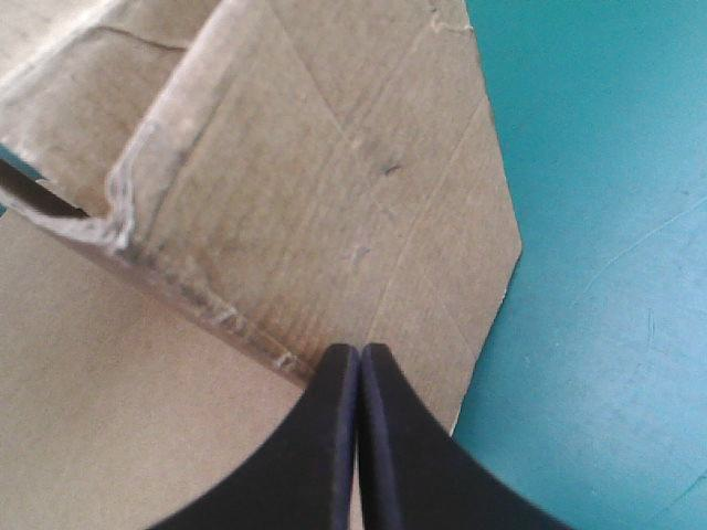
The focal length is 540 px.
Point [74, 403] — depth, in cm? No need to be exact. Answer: Approx. 36 cm.
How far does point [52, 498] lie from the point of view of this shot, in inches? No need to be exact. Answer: Approx. 13 in.
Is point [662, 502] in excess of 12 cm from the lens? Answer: Yes.
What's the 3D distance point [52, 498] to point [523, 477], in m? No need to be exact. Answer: Approx. 0.29 m.
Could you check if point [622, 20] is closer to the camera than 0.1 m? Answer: No.
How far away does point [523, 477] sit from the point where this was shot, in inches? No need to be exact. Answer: Approx. 8 in.
